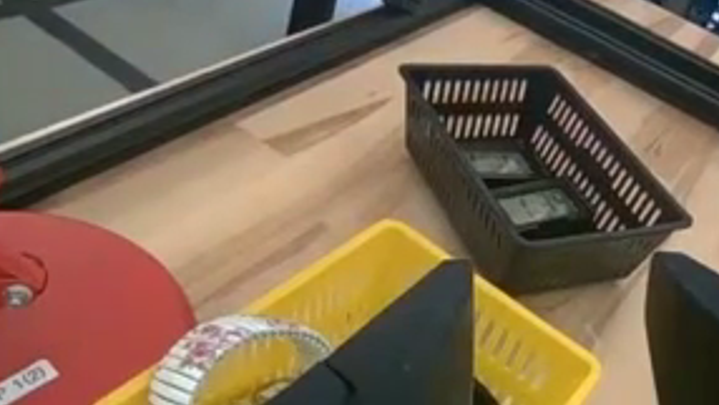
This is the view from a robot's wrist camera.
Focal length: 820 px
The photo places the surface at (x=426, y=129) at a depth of 461 millimetres.
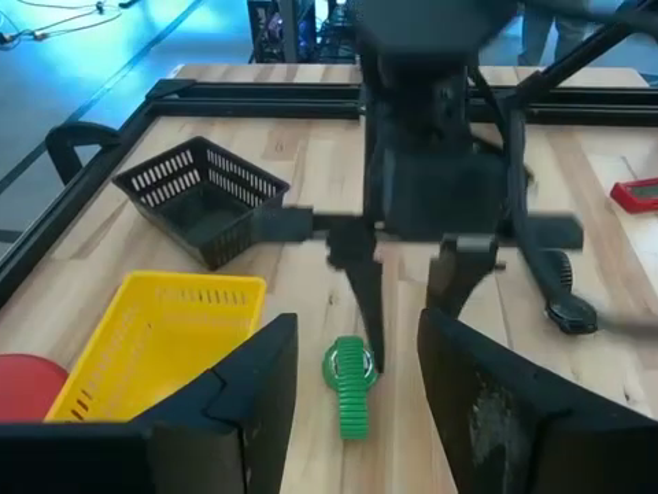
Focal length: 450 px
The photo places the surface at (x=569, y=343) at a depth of 350 millimetres.
